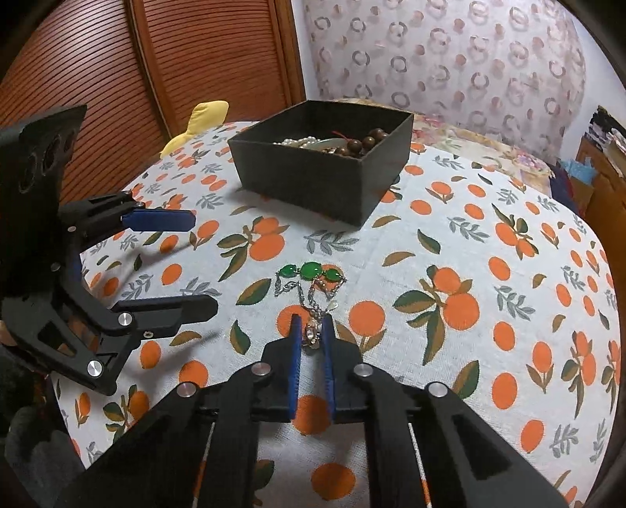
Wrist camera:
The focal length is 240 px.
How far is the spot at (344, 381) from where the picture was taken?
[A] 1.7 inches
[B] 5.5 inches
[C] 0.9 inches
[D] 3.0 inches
D
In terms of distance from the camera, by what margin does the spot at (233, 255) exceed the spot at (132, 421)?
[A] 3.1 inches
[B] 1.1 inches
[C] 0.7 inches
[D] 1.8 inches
A
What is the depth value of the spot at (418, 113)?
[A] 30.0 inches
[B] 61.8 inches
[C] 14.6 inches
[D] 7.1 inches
B
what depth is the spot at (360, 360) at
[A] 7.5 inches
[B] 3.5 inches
B
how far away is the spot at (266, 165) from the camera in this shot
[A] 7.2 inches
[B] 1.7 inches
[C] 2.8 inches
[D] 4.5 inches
A
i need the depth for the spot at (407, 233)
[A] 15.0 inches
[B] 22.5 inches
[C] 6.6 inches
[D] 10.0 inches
C
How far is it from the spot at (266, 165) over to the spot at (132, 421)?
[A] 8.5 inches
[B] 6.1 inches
A
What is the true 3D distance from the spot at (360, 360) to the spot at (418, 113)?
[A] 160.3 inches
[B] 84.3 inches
B
